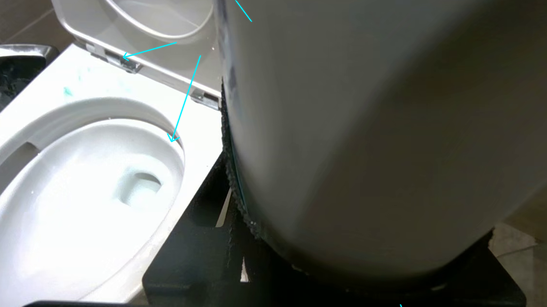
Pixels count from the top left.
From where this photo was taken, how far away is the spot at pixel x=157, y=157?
The z-distance from the camera to the spot at pixel x=157, y=157 is 66.3 centimeters.
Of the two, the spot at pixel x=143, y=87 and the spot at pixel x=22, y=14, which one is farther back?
Of the spot at pixel x=143, y=87 and the spot at pixel x=22, y=14, the one farther from the camera is the spot at pixel x=22, y=14.
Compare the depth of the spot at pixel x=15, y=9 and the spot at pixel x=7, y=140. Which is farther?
Of the spot at pixel x=15, y=9 and the spot at pixel x=7, y=140, the one farther from the camera is the spot at pixel x=15, y=9.
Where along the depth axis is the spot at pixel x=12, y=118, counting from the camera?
From where the picture was taken, the spot at pixel x=12, y=118 is about 53.1 centimeters away.
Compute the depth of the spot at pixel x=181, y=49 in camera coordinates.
From the viewpoint of this photo, the spot at pixel x=181, y=49 is 49.6 centimeters away.
